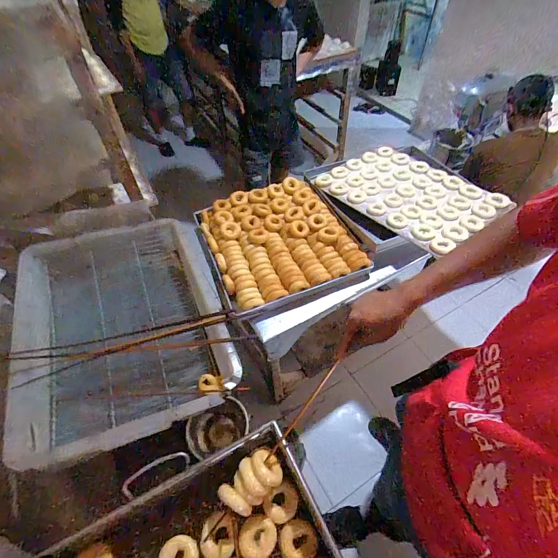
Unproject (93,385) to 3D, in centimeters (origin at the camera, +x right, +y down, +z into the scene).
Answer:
(-49.5, 28.4, 82.4)

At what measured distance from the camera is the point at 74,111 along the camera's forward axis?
85.4cm

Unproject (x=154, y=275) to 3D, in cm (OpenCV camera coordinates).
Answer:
(-40.5, -1.0, 100.4)

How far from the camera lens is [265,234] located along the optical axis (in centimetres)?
107.4

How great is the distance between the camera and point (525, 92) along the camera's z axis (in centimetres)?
149.9

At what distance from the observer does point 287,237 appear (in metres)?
1.073

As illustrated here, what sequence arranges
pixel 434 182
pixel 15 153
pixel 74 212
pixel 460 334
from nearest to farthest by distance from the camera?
pixel 15 153, pixel 74 212, pixel 434 182, pixel 460 334

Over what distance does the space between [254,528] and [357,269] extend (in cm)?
71.0

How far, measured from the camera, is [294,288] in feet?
3.088

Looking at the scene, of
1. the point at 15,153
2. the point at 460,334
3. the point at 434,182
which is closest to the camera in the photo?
the point at 15,153

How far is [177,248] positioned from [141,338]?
389 millimetres

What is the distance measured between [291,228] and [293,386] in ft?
2.447

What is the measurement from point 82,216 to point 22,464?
0.761m

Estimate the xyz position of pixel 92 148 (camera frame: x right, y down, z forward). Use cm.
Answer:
(-57.2, -40.0, 94.8)

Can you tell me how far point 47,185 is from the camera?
0.969 m

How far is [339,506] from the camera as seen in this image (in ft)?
4.039

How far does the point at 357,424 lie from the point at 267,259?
0.919 meters

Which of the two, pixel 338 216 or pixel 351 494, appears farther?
pixel 351 494

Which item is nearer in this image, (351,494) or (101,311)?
(101,311)

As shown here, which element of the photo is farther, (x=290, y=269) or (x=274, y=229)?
(x=274, y=229)

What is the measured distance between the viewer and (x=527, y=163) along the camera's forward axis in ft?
5.536

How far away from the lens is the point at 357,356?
58.31 inches

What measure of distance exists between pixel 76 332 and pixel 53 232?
41.4cm
